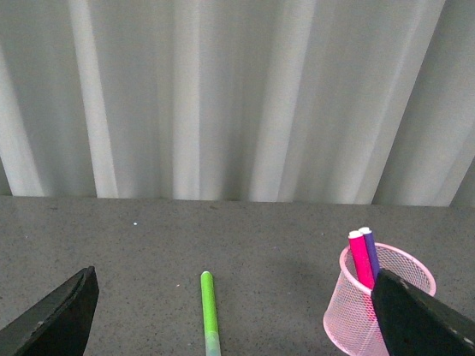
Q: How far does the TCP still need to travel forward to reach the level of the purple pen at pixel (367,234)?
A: 212mm
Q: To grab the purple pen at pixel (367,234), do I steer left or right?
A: right
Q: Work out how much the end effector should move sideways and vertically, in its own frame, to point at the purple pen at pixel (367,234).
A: right 162mm / down 127mm
